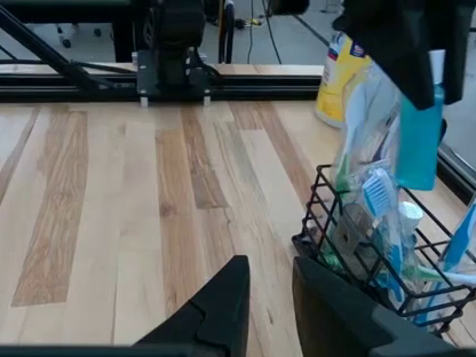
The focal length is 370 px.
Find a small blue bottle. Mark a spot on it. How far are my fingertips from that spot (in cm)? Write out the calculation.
Where the fingertips would meet: at (271, 271), depth ≈ 10.9 cm
Small blue bottle: at (420, 120), depth ≈ 23.9 cm
Ahead = object depth - fingertip depth = 23.9 - 10.9 = 13.0 cm
Right of the fingertips ≈ 10.9 cm
Down from the fingertips ≈ -7.5 cm
Straight-line distance = sqrt(ahead^2 + right^2 + down^2) = sqrt(13.0^2 + 10.9^2 + (-7.5)^2) = 18.5 cm
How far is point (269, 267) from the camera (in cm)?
38.6
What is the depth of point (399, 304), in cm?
27.6
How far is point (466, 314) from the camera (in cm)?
36.1
